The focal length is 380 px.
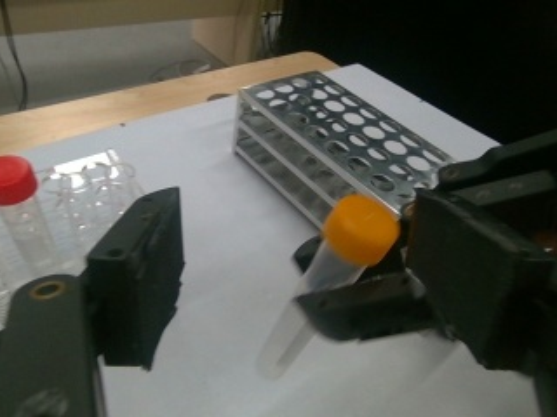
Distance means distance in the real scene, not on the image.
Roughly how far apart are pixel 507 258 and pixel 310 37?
153.8 centimetres

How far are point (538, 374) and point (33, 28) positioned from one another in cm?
158.9

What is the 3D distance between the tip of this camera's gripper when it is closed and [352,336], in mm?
49

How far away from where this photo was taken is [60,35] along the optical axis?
202.0 centimetres

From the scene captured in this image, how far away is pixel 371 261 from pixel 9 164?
0.15 meters

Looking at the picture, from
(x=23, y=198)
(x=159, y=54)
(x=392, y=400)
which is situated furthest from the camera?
(x=159, y=54)

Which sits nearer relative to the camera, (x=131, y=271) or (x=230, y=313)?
(x=131, y=271)

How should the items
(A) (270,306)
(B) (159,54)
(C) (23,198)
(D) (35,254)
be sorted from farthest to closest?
(B) (159,54) > (A) (270,306) > (D) (35,254) > (C) (23,198)

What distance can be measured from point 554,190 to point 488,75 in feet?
3.39

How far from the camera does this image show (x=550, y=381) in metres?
0.07

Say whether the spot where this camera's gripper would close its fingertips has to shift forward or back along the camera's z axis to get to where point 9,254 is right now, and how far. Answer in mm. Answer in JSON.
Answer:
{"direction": "forward", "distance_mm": 69}

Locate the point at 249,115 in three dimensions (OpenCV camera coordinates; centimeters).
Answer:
(-2.8, -9.0, 36.6)

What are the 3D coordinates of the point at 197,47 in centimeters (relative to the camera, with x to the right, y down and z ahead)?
(-47.3, -94.0, 217.7)

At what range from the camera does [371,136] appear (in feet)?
1.05

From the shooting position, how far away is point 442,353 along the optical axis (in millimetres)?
271

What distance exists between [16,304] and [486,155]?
0.516 ft

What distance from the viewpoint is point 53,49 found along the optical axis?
189.3 cm

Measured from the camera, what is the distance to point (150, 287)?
7.3 cm

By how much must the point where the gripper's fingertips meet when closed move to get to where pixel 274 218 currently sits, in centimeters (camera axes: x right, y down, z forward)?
(-0.8, 0.6, 22.6)

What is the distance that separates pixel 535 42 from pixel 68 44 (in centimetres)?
208.4

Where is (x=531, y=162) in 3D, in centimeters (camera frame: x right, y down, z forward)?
(9.2, -1.7, 14.2)

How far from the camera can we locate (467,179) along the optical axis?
146 millimetres

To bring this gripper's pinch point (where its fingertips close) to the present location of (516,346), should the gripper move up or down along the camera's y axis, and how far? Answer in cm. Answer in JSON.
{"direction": "down", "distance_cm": 2.6}

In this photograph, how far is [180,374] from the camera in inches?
8.96

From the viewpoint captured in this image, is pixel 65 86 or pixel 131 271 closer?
pixel 131 271

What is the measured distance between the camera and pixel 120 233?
0.07 m

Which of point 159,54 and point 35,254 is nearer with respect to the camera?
point 35,254
